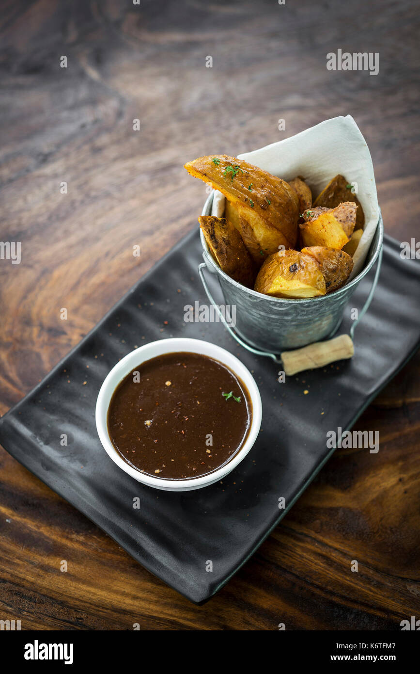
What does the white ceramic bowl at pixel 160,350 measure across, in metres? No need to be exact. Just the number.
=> 0.09
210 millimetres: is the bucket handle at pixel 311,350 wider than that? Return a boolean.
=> False
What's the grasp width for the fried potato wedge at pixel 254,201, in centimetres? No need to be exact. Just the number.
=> 3
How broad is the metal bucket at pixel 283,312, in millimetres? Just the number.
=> 93
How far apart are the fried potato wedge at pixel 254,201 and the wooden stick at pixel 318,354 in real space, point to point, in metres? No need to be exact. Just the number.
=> 0.10
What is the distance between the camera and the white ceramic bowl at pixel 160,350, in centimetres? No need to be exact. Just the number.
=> 45
